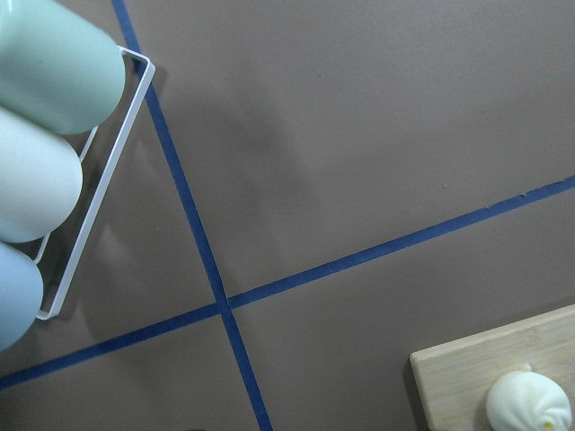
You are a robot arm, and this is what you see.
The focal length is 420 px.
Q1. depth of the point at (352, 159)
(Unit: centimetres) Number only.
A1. 36.0

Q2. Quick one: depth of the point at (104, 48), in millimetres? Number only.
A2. 257

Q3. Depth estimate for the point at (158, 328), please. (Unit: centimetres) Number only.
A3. 35.5

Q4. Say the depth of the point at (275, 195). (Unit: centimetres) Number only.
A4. 35.9

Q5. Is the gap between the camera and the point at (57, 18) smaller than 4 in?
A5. no

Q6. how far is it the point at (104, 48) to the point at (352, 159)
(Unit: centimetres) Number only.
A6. 20.5

